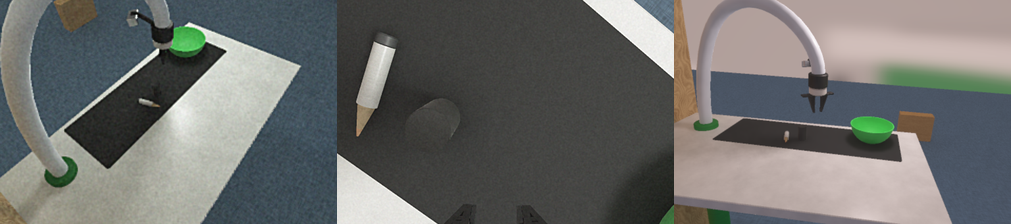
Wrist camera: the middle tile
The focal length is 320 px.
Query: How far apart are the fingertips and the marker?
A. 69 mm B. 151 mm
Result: B. 151 mm
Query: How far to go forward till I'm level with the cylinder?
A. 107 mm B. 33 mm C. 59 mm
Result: C. 59 mm
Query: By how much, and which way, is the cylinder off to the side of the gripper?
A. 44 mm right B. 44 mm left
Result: B. 44 mm left
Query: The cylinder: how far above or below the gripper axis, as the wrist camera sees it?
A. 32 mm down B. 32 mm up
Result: B. 32 mm up
